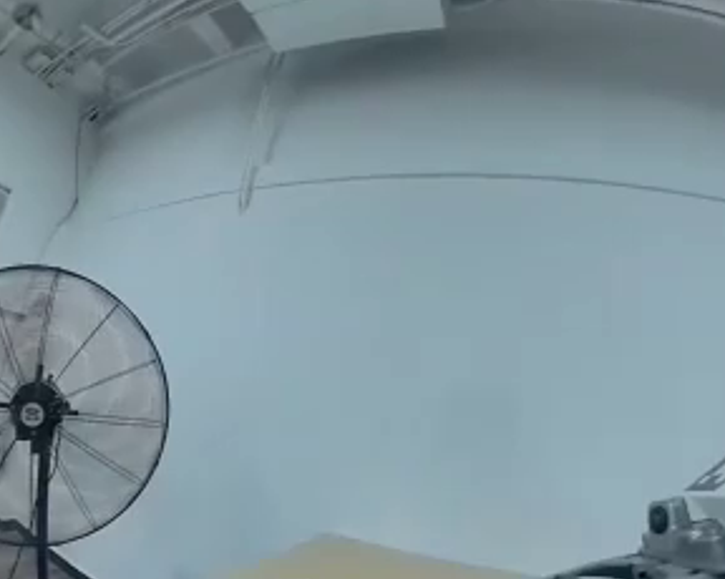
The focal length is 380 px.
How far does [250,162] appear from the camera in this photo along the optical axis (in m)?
2.063

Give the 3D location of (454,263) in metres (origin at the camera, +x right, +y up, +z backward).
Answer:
(0.337, 0.107, -1.423)

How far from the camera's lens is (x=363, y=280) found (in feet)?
5.040

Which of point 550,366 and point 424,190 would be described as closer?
point 550,366

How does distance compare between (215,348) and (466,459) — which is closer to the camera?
(466,459)

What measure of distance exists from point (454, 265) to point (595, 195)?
0.618m

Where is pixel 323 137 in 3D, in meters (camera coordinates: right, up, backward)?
(-0.201, 0.755, -1.952)

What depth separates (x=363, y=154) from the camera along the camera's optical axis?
1.805 metres

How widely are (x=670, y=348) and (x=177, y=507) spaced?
2.114 metres

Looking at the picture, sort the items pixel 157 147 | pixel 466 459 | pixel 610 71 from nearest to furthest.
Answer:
pixel 466 459 < pixel 610 71 < pixel 157 147

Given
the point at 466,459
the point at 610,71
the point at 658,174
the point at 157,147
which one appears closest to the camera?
the point at 466,459

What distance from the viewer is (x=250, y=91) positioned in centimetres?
235.5

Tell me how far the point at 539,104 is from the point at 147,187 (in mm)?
2268

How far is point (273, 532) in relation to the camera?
1.277 m

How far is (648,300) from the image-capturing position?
110.7 cm

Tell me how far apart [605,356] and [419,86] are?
59.99 inches

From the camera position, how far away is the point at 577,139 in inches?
57.24

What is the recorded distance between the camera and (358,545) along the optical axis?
109.1cm

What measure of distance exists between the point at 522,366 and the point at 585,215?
639 mm

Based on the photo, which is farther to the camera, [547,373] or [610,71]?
[610,71]

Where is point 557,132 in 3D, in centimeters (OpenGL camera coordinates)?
(77.8, 70.5, -149.9)

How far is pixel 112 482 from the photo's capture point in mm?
999

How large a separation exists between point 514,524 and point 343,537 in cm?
61.4
